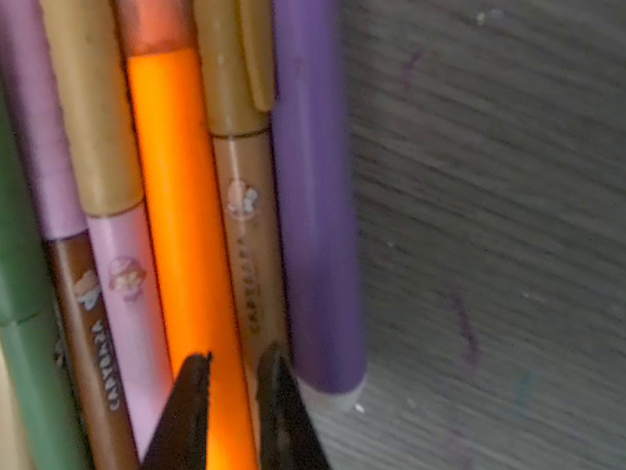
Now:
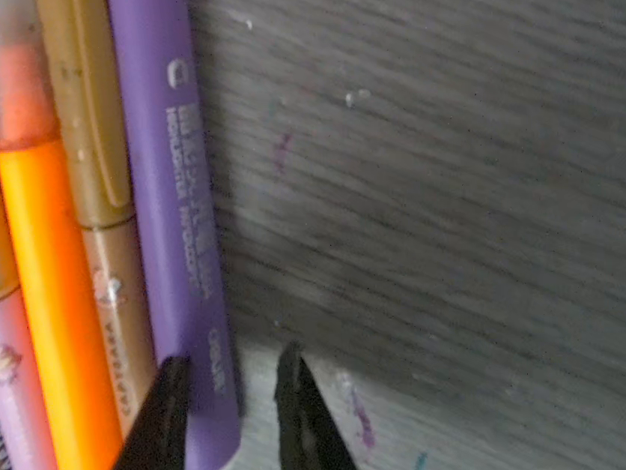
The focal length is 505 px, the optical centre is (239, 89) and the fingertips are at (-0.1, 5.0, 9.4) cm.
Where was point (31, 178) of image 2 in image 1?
[167, 83]
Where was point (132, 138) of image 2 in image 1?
[281, 41]
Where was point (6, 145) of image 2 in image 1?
[143, 48]
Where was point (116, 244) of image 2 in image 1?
[251, 154]
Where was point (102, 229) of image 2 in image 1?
[237, 138]
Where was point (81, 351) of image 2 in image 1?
[208, 267]
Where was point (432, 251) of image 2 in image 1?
[551, 170]
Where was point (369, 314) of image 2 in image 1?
[485, 234]
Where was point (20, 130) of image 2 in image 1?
[158, 33]
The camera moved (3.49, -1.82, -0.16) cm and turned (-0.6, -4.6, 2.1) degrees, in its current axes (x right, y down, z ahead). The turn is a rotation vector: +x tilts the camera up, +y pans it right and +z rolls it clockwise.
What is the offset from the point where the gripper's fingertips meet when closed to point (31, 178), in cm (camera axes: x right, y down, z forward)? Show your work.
Same point in image 1: (167, 83)
Lens distortion: small
Without the rotation = (167, 83) rotated by (0.6, 4.6, -2.1) degrees = (208, 80)
Disparity in x = 208 - 31 = 177 px
Pixels from centre = 208 - 239 = -31 px
Depth = (focal length · move right - pixels from centre · move ahead) / disparity = (505 · 3.49 - (-31) · (-0.16)) / 177 = (1762.45 - 4.96) / 177 = 1757.49 / 177 = 9.9 cm
Right of the camera ≈ -4.1 cm
Down from the camera ≈ 1.6 cm
From the fingertips = (right, down, depth) - fingertips = (-4.1, 1.6, 9.9) - (-0.1, 5.0, 9.4) = (-4.0, -3.4, 0.5) cm
Would the fingertips close on that exact spot? no
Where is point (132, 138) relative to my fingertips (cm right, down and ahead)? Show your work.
Same point in image 1: (281, 41)
Lens distortion: small
Without the rotation = (281, 41) rotated by (0.6, 4.6, -2.1) degrees = (320, 33)
Disparity in x = 320 - 132 = 188 px
Pixels from centre = 320 - 239 = 81 px
Depth = (focal length · move right - pixels from centre · move ahead) / disparity = (505 · 3.49 - 81 · (-0.16)) / 188 = (1762.45 - (-12.96)) / 188 = 1775.41 / 188 = 9.4 cm
Right of the camera = (x - centre x) · depth / focal length = (132 - 239) · 9.4 / 505 = -2.0 cm
Down from the camera = (y - centre y) · depth / focal length = (138 - 89) · 9.4 / 505 = 0.9 cm
From the fingertips = (right, down, depth) - fingertips = (-2.0, 0.9, 9.4) - (-0.1, 5.0, 9.4) = (-1.9, -4.1, 0.0) cm
Would the fingertips close on that exact spot? no
